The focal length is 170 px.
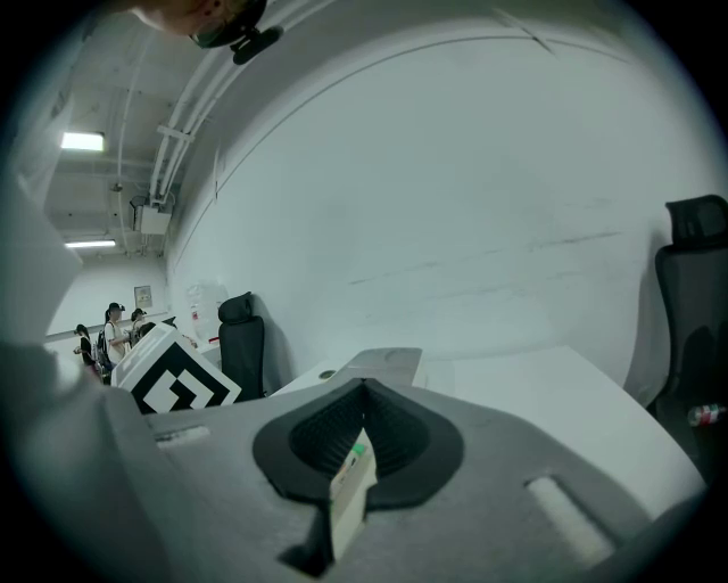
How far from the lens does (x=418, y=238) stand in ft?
1.72

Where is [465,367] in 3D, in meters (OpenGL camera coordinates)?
(0.293, -0.221, -0.441)

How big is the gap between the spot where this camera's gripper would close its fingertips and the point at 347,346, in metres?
0.60

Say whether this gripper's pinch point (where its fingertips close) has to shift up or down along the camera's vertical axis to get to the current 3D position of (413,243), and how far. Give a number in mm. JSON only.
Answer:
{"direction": "up", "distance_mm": 210}

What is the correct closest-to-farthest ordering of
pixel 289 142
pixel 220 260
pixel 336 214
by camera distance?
pixel 336 214
pixel 289 142
pixel 220 260

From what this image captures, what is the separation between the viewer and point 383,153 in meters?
0.53

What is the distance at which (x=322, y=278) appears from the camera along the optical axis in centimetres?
69.3

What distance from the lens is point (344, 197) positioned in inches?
24.21

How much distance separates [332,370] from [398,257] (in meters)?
0.48

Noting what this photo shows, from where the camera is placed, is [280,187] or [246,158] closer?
[280,187]

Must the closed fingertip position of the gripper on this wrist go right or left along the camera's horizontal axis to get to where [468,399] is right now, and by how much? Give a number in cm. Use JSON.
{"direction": "right", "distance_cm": 23.5}

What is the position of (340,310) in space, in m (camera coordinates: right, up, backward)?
(-0.101, -0.073, -0.673)

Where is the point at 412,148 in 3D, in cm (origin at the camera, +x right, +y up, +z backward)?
(16.2, 50.2, -48.8)

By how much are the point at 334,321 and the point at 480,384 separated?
0.54m

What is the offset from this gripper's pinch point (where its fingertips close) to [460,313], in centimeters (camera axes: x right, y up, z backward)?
(29.7, -1.4, -38.3)

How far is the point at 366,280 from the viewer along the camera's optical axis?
2.007 feet

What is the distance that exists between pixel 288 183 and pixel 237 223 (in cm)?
54.8

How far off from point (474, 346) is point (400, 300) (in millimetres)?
283

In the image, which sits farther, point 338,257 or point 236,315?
point 236,315

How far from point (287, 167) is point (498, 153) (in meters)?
0.93

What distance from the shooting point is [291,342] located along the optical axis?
820 millimetres

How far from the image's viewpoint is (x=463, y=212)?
1.490 ft

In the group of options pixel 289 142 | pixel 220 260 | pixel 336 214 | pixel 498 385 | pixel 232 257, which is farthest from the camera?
pixel 220 260

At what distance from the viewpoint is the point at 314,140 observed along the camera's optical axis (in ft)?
2.13

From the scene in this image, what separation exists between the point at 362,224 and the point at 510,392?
65.2 centimetres

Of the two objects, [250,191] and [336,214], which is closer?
[336,214]

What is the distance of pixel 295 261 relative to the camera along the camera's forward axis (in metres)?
0.75
